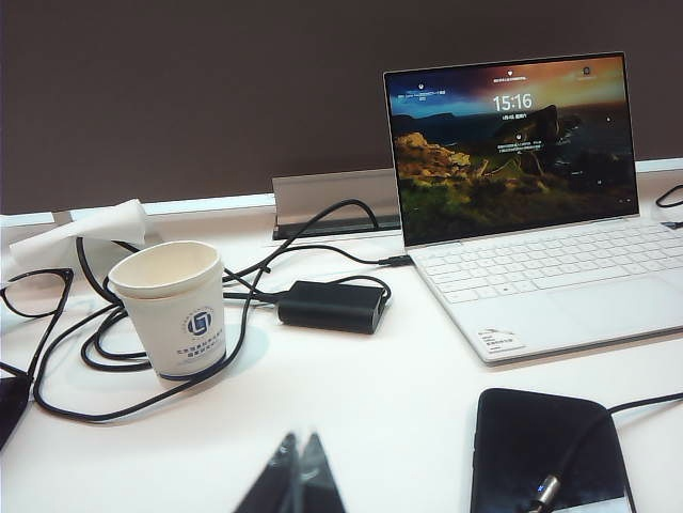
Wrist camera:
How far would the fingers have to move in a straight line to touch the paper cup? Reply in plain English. approx 261 mm
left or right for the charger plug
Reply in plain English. right
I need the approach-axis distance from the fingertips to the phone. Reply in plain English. Around 130 mm to go.
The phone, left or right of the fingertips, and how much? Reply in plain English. Roughly 114 mm right.
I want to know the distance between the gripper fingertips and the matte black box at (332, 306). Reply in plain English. It measures 330 mm.
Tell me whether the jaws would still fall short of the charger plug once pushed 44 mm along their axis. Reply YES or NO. YES
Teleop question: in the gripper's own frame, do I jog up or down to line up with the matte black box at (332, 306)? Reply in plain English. It's down.
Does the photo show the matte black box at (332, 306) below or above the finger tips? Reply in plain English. The matte black box at (332, 306) appears above the finger tips in the photo.
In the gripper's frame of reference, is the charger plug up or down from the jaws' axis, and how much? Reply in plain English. Roughly 148 mm down.
